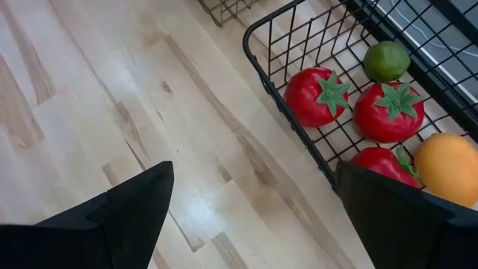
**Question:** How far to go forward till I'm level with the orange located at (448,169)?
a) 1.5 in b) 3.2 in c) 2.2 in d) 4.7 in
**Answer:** d)

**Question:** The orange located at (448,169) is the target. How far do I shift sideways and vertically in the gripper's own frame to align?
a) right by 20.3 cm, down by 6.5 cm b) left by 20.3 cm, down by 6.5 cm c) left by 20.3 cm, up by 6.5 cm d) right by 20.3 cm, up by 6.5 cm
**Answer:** a)

